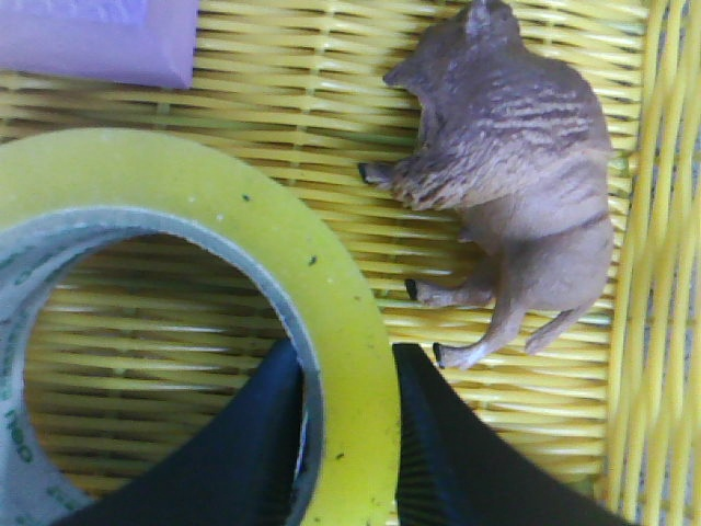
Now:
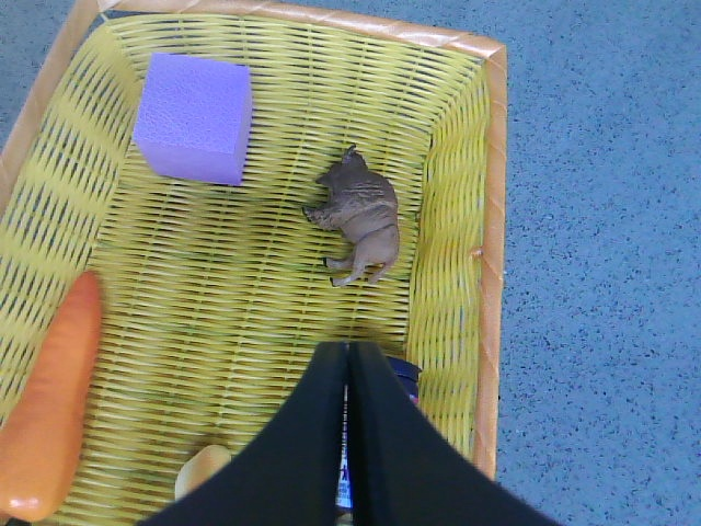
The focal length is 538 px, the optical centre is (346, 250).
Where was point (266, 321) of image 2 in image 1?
hidden
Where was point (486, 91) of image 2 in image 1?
out of view
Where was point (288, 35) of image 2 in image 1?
out of view
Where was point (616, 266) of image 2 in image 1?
out of view
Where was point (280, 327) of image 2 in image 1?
hidden
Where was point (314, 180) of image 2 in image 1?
[379, 71]
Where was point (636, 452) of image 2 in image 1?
out of view
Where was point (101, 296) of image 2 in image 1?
out of view
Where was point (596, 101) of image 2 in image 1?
out of view
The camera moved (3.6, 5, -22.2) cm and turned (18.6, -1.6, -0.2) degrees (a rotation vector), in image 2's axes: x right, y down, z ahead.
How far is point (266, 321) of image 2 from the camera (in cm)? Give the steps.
In image 1: hidden, so can't triangulate
Depth ≈ 34.9 cm
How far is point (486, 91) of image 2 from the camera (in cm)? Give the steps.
In image 1: out of view, so can't triangulate
Depth ≈ 35.6 cm
